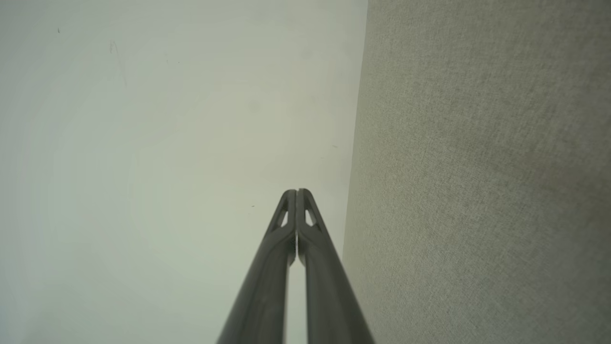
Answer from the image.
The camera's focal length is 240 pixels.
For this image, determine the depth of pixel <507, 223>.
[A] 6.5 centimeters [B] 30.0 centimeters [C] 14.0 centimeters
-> C
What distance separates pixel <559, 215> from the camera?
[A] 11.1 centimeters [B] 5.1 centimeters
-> A
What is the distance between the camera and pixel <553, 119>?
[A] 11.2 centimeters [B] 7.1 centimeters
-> A
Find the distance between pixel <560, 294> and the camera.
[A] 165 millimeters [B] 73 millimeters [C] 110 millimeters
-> C
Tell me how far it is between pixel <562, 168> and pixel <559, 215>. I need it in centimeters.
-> 2.3 centimeters.
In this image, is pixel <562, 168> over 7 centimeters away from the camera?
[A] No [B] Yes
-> B
